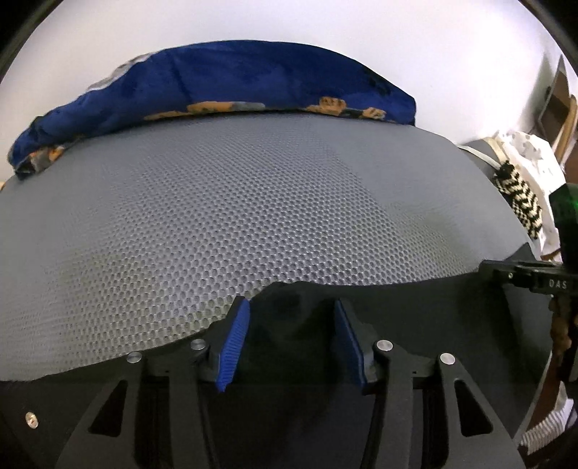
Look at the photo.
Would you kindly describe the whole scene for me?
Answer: A grey textured surface fills the middle of the view, with a dark blue cloth along its far edge and a black cloth spread across the near side. Blue-tipped gripper fingers reach in from the bottom, and another black mechanical gripper is at the right. Behind it are some white material and a black-and-white checkered item.
Is the bunched blue blanket seen at (x=231, y=83) farther from the camera than the point seen at (x=415, y=318), or is it the other way around?
Answer: The bunched blue blanket.
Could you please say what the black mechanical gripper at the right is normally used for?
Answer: Grasping and moving objects
Which object lies further away from the lens, the surface at (x=434, y=236) or the surface at (x=321, y=128)?
Answer: The surface at (x=321, y=128).
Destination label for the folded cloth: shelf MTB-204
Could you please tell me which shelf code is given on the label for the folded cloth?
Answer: The label gives shelf MTB-204.
Give me the range from the camera to the surface at (x=414, y=281). I need it in cm.
Answer: About 15.9 centimeters.
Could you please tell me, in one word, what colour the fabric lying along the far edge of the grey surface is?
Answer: Blue
What's the as-the-crow-flies distance from the bunched blue blanket seen at (x=231, y=83) to the point seen at (x=415, y=318)? I need it in cm.
Answer: About 32.2 centimeters.
